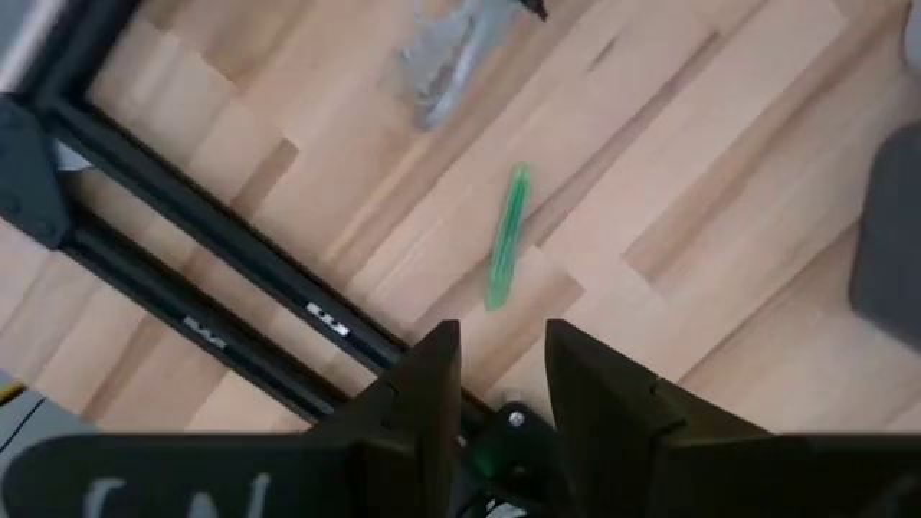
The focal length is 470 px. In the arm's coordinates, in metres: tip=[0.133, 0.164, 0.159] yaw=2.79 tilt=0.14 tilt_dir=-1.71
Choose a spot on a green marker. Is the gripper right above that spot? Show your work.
Green marker: at (505, 239)
Spot straight below the gripper: (491, 233)
Offset right in the image ≈ 0.009 m
Offset up in the image ≈ -0.003 m
Image right, in the arm's axes = (cos(yaw), sin(yaw)) = (cos(2.79), sin(2.79)) = (-0.939, 0.344)
Image up, in the arm's axes = (-sin(yaw), cos(yaw)) = (-0.344, -0.939)
Move = offset right × image right + offset up × image up = 0.009 × (-0.939, 0.344) + (-0.003) × (-0.344, -0.939) = (-0.007, 0.006) m
New position = tip + move = (0.133, 0.164) + (-0.007, 0.006) = (0.126, 0.170) m
Distance to move = √((-0.007)² + 0.006²) = 0.009 m
Lined up (within 0.02 m)? 0.009 < 0.02, so yes
